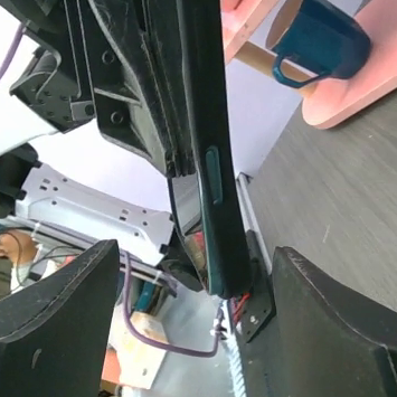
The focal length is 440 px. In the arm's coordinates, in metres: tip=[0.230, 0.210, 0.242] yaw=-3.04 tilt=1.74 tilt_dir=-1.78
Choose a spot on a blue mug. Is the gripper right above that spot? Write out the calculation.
Blue mug: pixel (318, 39)
Going straight down, the gripper lands at: (215, 264)
Gap right in the picture ≈ 0.070 m
Gap up in the picture ≈ 0.415 m
Picture right, in the arm's axes = (cos(yaw), sin(yaw)) = (cos(-3.04), sin(-3.04)) = (-0.995, -0.101)
Picture up, in the arm's axes = (-sin(yaw), cos(yaw)) = (0.101, -0.995)
Move = gap right * picture right + gap up * picture up = 0.070 * (-0.995, -0.101) + 0.415 * (0.101, -0.995) = (-0.028, -0.420) m
Goal = tip + move = (0.230, 0.210) + (-0.028, -0.420) = (0.202, -0.210) m
Length of the move = sqrt((-0.028)^2 + (-0.420)^2) = 0.421 m
Lined up (within 0.02 m)? 0.421 >= 0.02, so no
